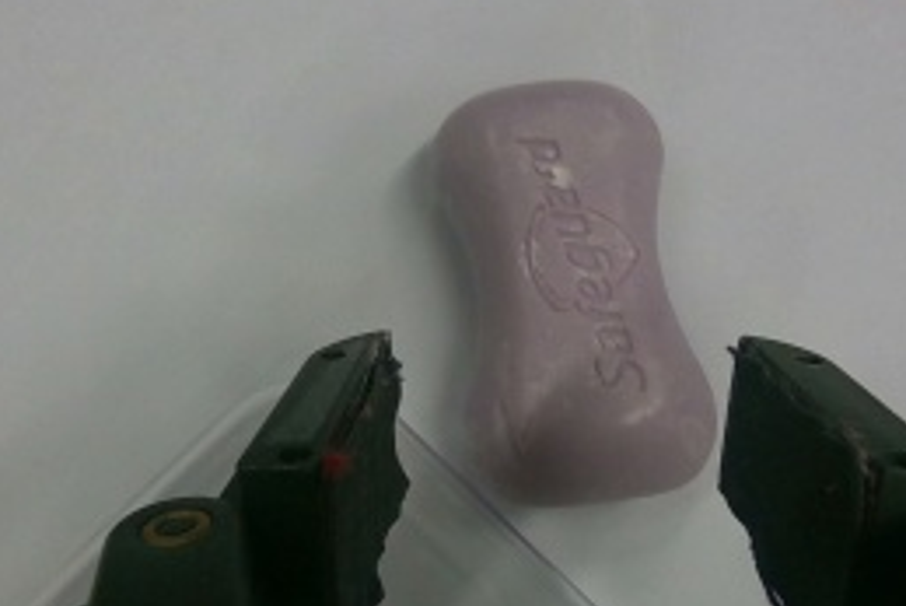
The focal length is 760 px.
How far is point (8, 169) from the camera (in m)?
0.187
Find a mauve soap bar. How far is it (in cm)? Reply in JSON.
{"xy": [592, 397], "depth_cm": 14.4}
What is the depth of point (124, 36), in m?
0.197
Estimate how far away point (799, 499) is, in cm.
8.4
